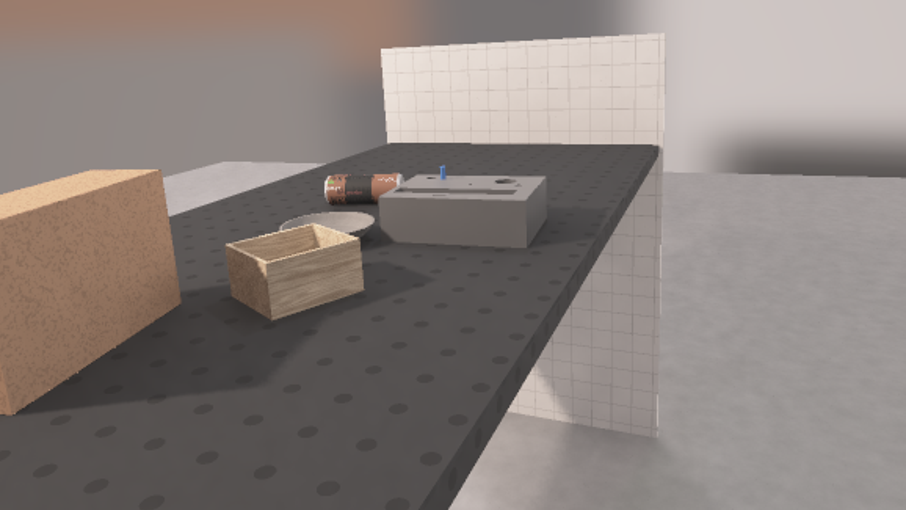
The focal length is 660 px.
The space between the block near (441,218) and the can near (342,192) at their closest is 2.7 inches.
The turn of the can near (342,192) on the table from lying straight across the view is 7°.
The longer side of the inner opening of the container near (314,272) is 4.2 inches.
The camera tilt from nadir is 72°.
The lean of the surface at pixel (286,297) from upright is 0°.
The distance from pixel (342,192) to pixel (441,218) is 11.8 inches.
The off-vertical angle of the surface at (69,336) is 0°.
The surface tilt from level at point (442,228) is 90°.
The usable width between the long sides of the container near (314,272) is 3.7 inches.
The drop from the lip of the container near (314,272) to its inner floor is 2.3 inches.
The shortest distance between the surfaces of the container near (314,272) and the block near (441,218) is 5.3 inches.
